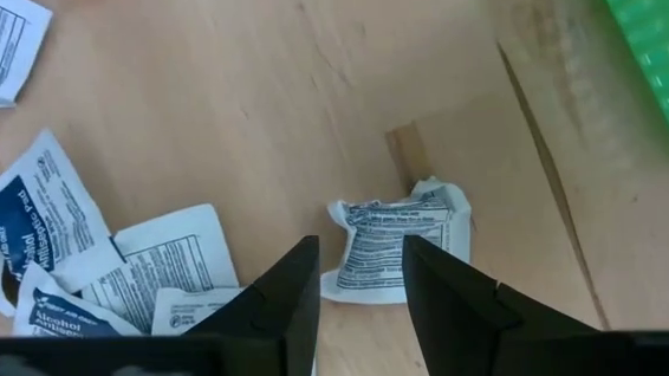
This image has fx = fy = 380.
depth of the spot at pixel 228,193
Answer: 0.135 m.
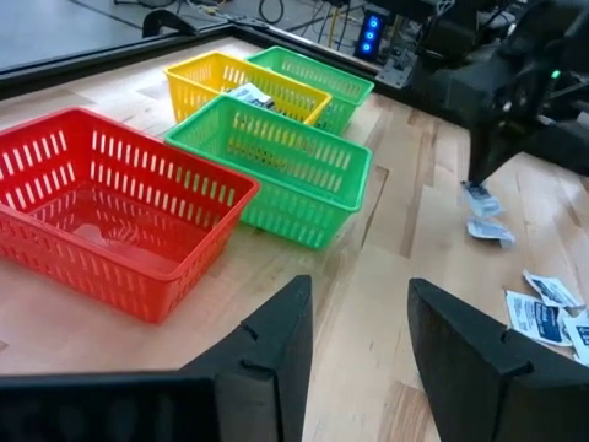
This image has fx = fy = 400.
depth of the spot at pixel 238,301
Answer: 0.285 m.
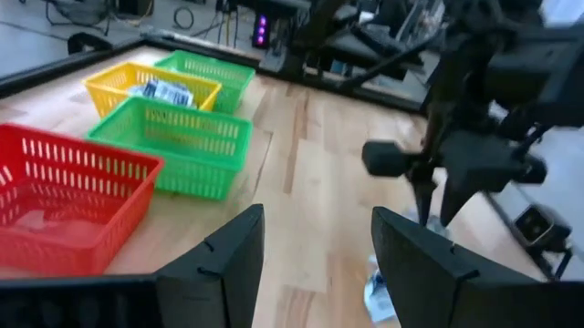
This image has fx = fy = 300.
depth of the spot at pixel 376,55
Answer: 0.920 m.
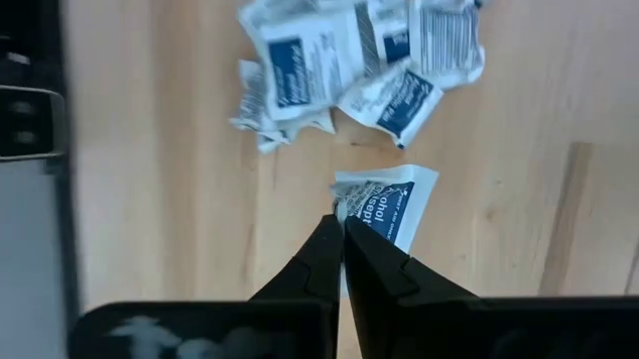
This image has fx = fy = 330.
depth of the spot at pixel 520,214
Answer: 0.205 m.
